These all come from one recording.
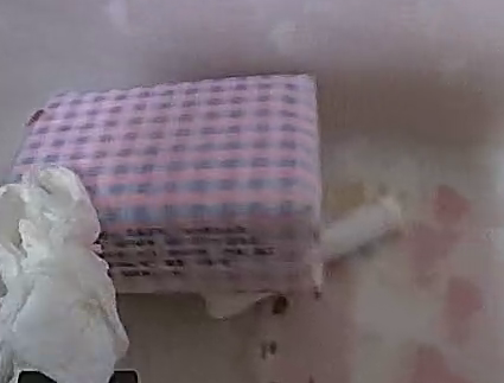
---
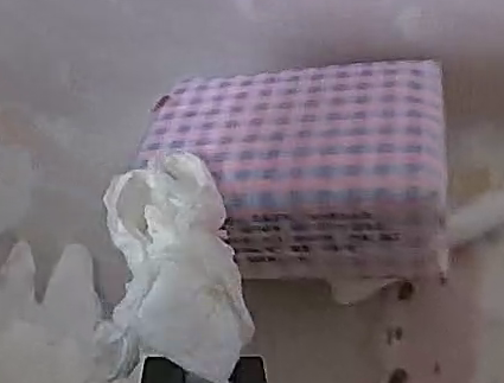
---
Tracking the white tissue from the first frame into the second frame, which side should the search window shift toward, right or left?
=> right
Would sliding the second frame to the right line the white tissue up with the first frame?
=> no
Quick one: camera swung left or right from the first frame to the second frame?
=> left
